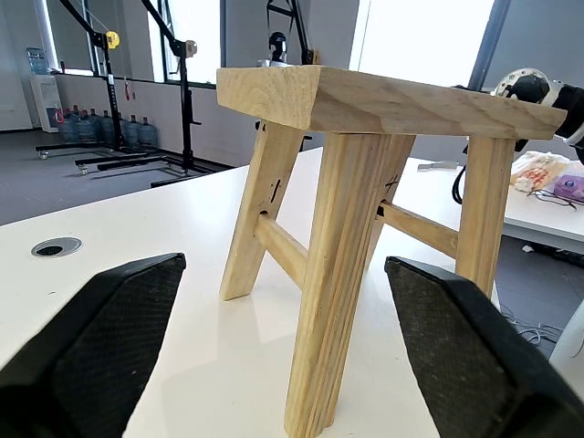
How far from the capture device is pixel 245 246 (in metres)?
0.293

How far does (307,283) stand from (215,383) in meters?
0.138

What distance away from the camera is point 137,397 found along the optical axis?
0.077m

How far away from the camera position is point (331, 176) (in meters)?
0.135

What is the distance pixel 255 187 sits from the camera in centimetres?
26.1

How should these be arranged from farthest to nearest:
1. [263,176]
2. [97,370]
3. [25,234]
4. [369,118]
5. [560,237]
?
[560,237]
[25,234]
[263,176]
[369,118]
[97,370]

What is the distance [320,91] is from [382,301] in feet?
0.973

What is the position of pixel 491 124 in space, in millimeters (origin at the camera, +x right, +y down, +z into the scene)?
(122, -70, 170)

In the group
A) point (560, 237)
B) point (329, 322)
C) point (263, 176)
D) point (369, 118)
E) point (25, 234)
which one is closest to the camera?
point (369, 118)

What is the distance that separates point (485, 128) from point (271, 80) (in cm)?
13.2

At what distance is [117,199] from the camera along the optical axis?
542 mm

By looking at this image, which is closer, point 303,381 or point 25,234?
point 303,381

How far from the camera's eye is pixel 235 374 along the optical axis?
0.241m

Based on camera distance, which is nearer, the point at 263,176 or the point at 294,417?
the point at 294,417

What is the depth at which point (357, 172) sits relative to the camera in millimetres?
135

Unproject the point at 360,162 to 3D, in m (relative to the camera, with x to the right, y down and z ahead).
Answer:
(0.033, -0.037, 0.134)

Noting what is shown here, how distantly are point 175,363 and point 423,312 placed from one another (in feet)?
0.775

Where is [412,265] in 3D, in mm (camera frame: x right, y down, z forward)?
(37, 8, 84)

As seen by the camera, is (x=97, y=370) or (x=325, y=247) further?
(x=325, y=247)

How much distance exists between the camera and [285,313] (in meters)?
0.313

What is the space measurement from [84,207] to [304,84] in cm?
53.4

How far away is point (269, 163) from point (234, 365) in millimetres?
185

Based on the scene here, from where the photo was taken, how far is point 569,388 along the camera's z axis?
5.4 cm
